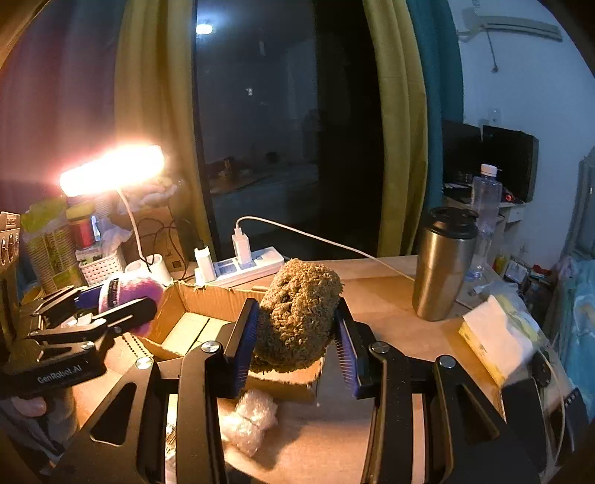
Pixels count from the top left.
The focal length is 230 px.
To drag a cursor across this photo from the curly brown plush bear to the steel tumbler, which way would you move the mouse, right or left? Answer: right
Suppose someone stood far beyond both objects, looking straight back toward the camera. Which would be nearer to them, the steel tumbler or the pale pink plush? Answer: the steel tumbler
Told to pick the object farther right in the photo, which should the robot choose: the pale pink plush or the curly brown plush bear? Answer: the curly brown plush bear
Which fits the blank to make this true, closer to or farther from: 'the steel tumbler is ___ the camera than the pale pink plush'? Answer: farther from
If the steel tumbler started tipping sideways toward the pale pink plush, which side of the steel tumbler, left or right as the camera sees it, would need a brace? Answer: left
